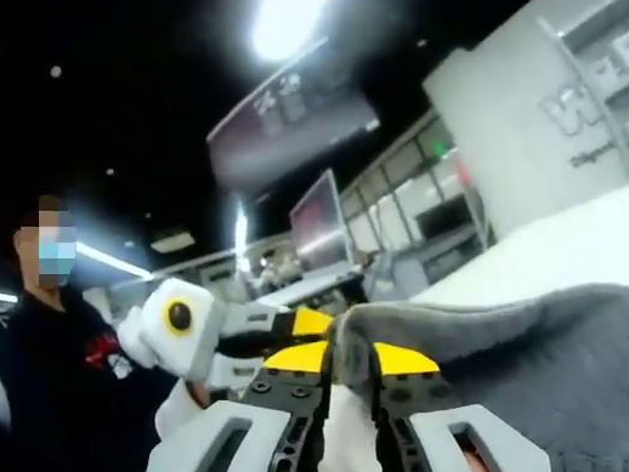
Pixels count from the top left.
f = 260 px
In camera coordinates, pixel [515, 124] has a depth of 182 centimetres.
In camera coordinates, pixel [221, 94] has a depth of 224 centimetres.
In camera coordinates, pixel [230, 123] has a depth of 83 centimetres.
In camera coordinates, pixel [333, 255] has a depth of 65 centimetres.
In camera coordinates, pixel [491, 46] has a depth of 169 centimetres.
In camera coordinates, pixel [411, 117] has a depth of 352 centimetres.
